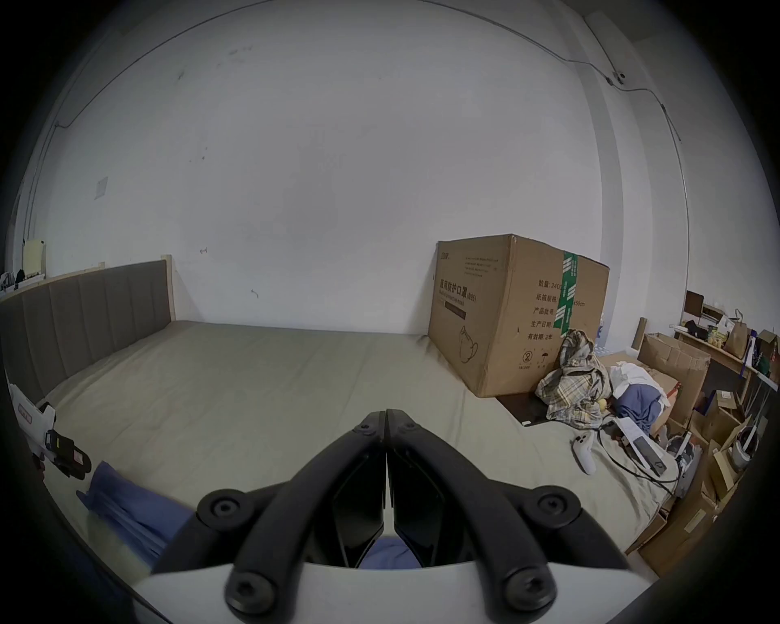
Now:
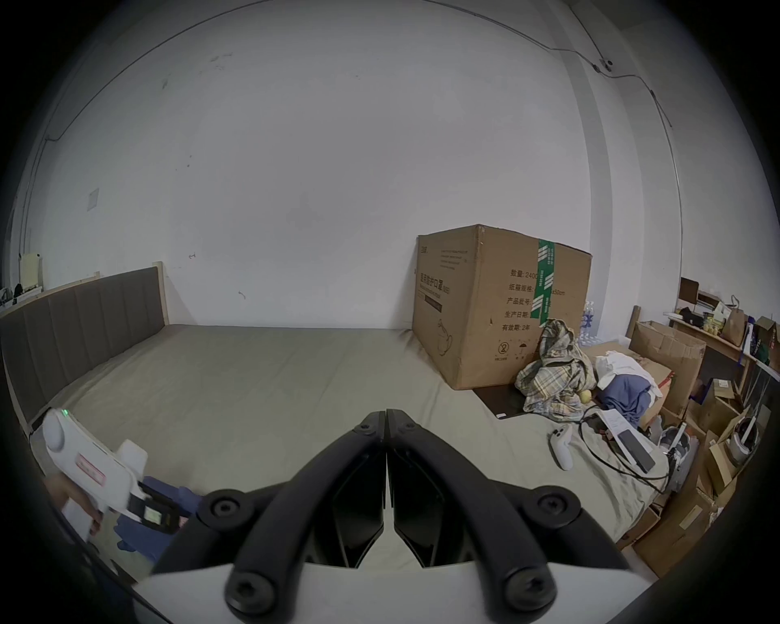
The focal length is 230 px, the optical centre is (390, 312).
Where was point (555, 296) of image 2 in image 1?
[576, 307]
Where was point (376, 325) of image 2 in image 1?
[392, 329]
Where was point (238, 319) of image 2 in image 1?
[249, 318]
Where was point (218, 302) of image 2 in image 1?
[229, 300]
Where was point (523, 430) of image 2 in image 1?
[548, 437]
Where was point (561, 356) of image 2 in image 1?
[581, 365]
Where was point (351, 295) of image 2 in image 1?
[368, 299]
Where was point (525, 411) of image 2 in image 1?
[548, 418]
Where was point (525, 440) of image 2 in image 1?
[551, 447]
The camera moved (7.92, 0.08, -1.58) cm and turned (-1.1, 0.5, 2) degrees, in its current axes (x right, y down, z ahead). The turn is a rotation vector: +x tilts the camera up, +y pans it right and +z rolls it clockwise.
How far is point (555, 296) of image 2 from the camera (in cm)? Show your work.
Same point in image 1: (576, 307)
Lens distortion: too large to triangulate
Depth: about 65.4 cm
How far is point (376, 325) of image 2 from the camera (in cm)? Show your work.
Same point in image 1: (392, 329)
Lens distortion: small
Without the rotation = (392, 329) rotated by (1.1, -0.5, -2) degrees = (391, 325)
Disparity in x = 391 - 376 = 15 px
Pixels from centre = 391 - 390 = 1 px
Depth = (focal length * move right - pixels from centre * move ahead) / disparity = (230 * 7.92 - 1 * (-1.58)) / 15 = (1821.6 - (-1.58)) / 15 = 1823.18 / 15 = 121.5 cm
